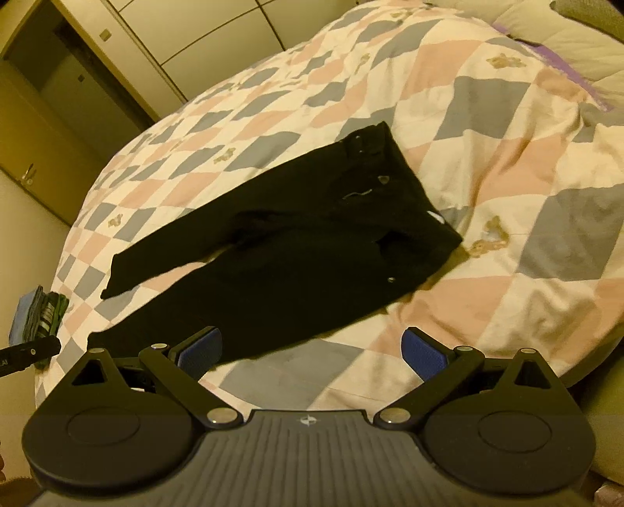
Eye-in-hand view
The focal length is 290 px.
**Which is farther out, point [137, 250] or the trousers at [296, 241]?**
point [137, 250]

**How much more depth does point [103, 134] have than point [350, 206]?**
228.3 cm

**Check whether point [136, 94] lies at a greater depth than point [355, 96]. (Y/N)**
Y

